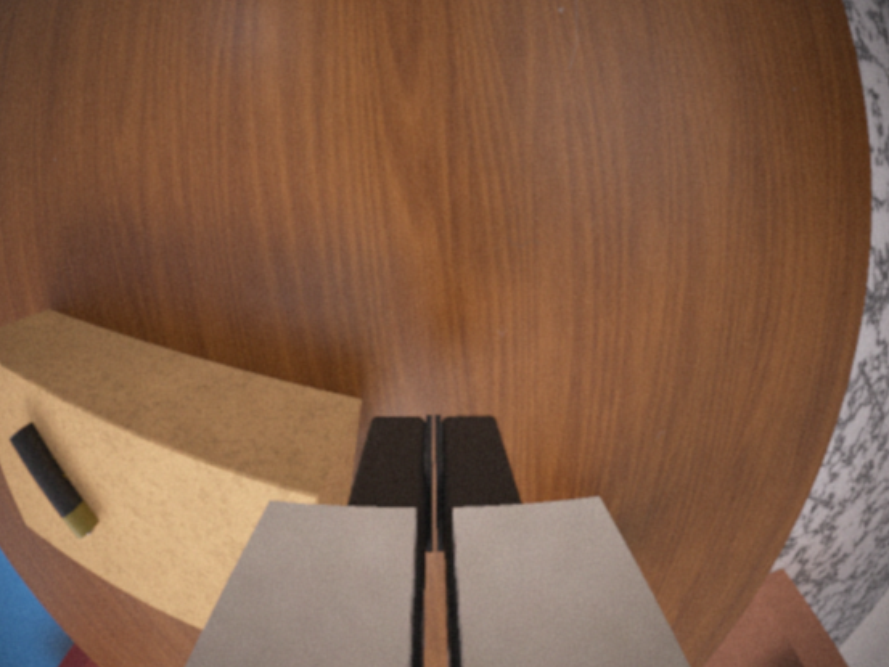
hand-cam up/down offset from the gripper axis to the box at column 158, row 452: down: 0.005 m
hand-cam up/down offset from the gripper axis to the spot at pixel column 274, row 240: up: 0.054 m
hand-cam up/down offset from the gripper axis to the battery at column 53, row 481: down: 0.027 m
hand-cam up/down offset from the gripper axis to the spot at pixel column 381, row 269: up: 0.042 m
